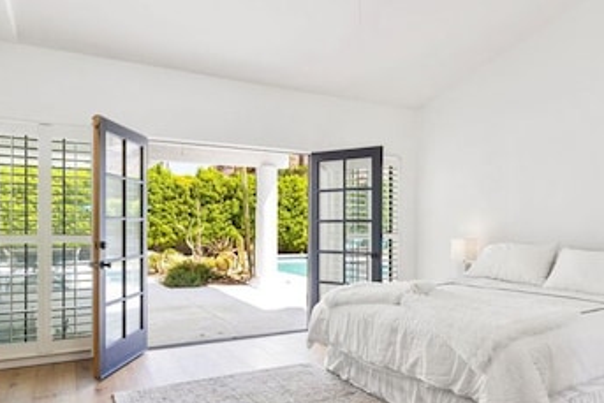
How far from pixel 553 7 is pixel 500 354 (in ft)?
11.6

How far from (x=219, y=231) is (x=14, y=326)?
20.7ft

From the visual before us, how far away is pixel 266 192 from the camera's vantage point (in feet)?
31.9

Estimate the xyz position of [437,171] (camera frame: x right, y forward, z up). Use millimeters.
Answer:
(1685, 5968, 356)

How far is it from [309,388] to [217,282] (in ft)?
22.1

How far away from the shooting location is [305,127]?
18.7 ft

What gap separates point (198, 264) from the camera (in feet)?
32.4

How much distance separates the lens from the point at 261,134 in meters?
5.43

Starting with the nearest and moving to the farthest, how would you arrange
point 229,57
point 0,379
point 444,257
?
point 0,379 < point 229,57 < point 444,257

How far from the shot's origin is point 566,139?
4387 mm

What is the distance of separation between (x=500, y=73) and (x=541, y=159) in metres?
1.09

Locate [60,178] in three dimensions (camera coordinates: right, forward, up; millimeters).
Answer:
(-2068, 4567, 181)

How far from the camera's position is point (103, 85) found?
15.7 ft

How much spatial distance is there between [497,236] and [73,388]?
408 cm

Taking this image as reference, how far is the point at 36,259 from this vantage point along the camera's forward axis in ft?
14.6

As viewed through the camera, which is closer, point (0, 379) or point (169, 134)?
point (0, 379)

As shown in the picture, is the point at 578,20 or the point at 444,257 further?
the point at 444,257

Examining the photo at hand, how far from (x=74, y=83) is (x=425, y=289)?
3523mm

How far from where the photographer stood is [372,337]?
3.21 meters

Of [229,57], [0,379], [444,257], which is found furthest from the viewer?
[444,257]

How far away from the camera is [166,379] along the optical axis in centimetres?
386

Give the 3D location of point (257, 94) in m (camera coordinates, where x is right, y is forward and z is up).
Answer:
(-0.44, 5.46, 1.13)
